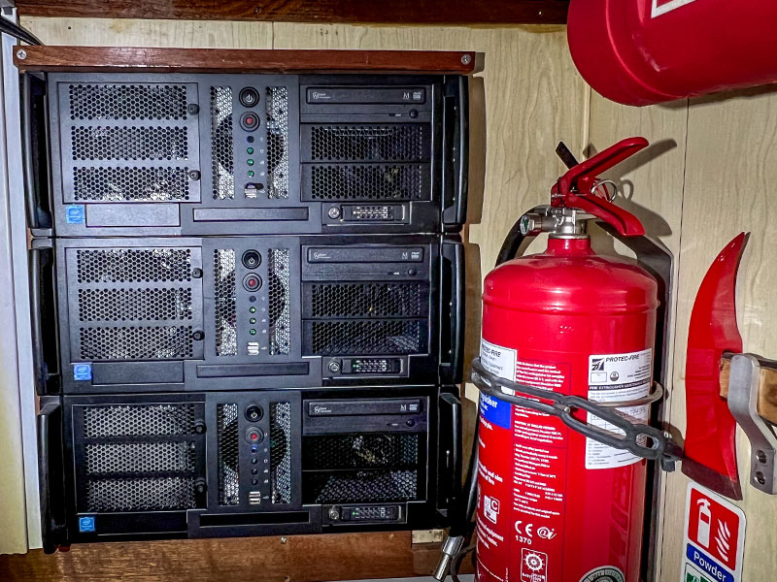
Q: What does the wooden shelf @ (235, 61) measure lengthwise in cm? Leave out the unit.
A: 51.0
